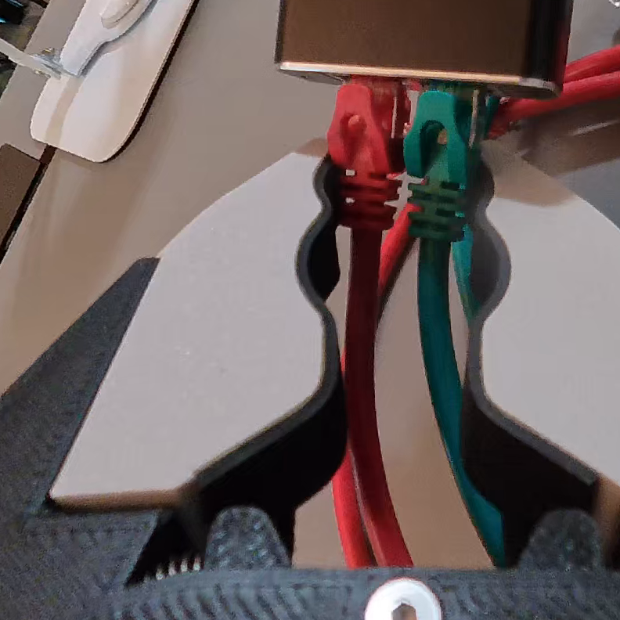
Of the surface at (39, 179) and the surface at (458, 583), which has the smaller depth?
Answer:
the surface at (458, 583)
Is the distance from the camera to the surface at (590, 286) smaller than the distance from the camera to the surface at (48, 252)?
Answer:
yes
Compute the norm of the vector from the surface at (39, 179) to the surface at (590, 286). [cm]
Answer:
about 41.4 cm
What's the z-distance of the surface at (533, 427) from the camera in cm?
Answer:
about 7.0 cm
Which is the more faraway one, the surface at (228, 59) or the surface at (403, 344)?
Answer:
the surface at (228, 59)
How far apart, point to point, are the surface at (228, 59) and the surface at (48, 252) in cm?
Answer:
about 15.8 cm
